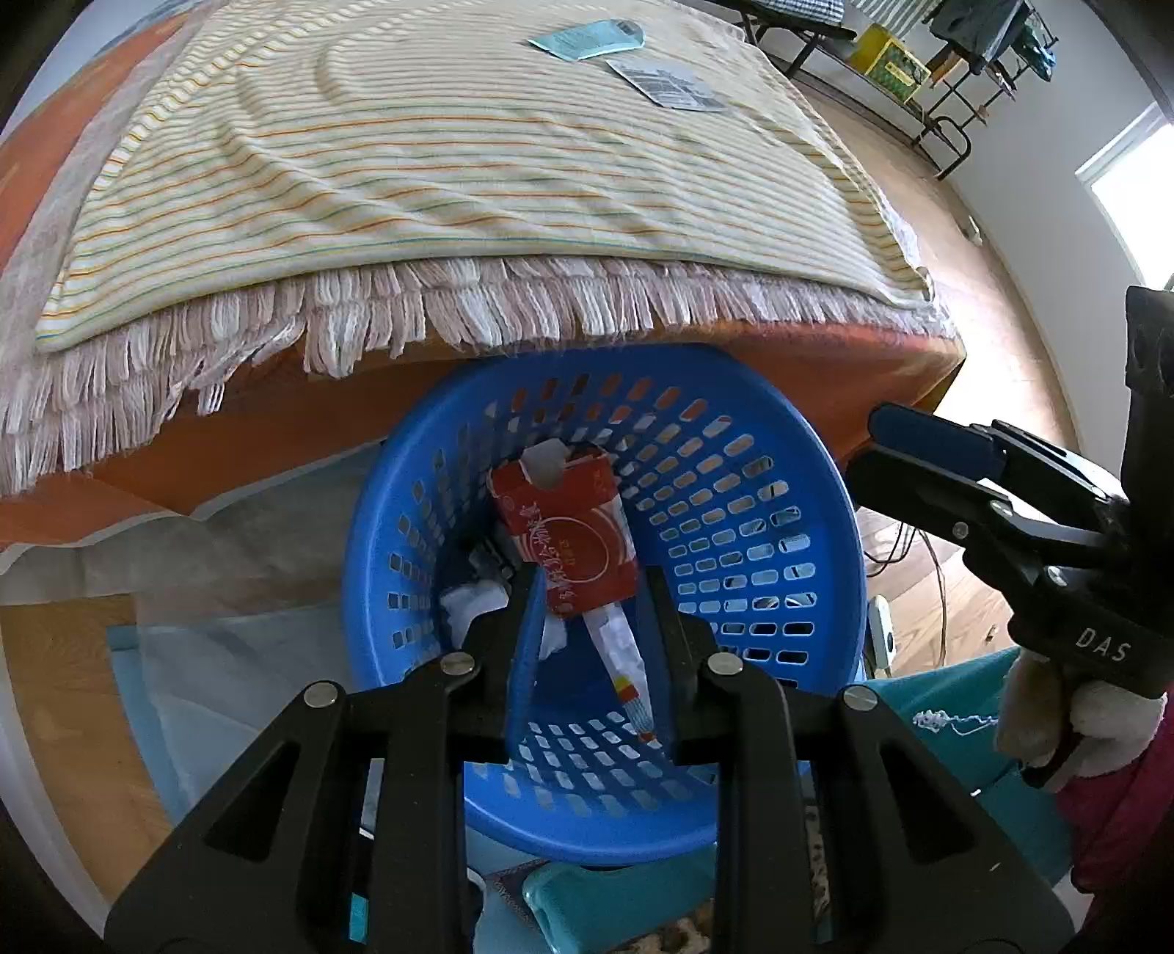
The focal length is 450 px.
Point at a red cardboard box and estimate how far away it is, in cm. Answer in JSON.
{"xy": [569, 528], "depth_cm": 32.0}
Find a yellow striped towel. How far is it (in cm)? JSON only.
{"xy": [307, 133], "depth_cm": 11.9}
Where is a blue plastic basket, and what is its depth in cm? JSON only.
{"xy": [735, 498], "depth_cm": 28.5}
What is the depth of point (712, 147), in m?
0.20
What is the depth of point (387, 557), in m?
0.17
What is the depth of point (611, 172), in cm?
16.0
